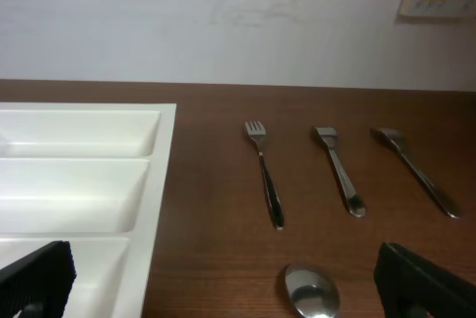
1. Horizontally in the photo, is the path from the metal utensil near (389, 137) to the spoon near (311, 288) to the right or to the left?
Left.
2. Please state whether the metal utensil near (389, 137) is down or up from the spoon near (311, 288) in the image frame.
Up.
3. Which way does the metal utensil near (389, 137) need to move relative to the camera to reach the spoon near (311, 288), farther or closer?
Closer.
